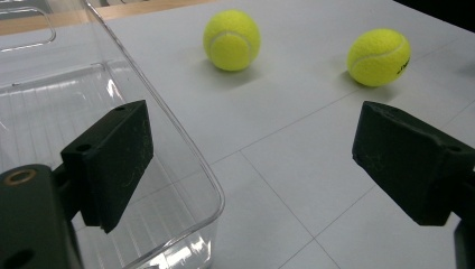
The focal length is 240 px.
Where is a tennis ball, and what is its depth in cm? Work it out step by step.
Location: (380, 50)
Edge pixels: (379, 29), (379, 85)
Size in the image = 85 − 29 = 56 px
Real size ≈ 6.2 cm
Depth = focal length × real size / size in the image = 240 × 6.2 / 56 = 26.6 cm
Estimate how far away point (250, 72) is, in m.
0.30
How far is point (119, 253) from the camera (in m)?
0.15
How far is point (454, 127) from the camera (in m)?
0.27
